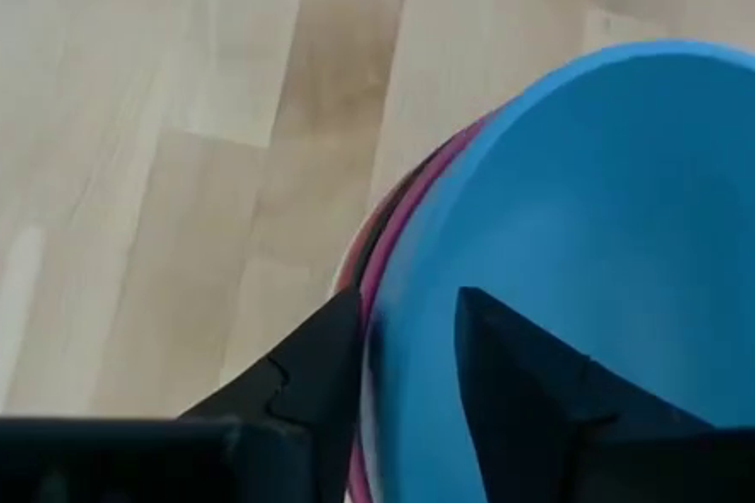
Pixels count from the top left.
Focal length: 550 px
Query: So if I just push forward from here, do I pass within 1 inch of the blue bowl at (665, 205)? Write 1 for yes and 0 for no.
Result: 0
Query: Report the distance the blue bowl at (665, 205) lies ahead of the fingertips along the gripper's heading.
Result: roughly 5 centimetres
